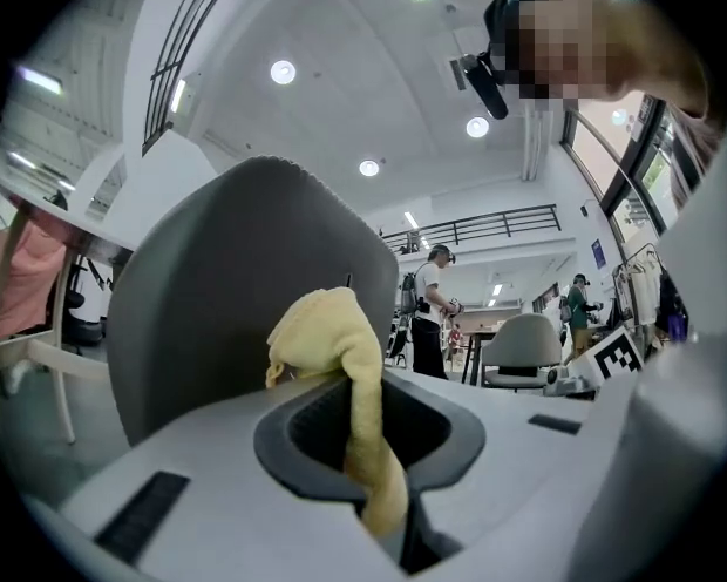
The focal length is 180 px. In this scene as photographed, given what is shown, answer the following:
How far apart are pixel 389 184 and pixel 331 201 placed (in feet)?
22.85

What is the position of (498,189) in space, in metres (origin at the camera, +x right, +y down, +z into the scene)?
(4.050, -3.009, 4.065)

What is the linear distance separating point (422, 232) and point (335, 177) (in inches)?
156.70

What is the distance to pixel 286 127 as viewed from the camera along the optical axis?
404.3cm

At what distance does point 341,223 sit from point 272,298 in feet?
0.43

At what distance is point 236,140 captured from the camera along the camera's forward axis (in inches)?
163.79

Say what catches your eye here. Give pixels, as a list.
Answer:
- cloth (337, 340)

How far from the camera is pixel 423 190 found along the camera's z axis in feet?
17.49

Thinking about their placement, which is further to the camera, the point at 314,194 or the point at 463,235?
the point at 463,235

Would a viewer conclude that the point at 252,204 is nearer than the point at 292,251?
Yes

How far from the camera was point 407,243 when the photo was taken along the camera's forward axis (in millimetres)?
5477

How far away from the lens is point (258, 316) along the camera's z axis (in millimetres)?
152

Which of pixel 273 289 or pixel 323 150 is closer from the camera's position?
pixel 273 289

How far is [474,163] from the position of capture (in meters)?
4.31

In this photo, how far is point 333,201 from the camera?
0.695ft

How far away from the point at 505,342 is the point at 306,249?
113.2cm

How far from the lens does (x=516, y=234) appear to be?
11.719 feet

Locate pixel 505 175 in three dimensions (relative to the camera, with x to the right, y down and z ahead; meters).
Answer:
(4.268, -3.431, 3.840)
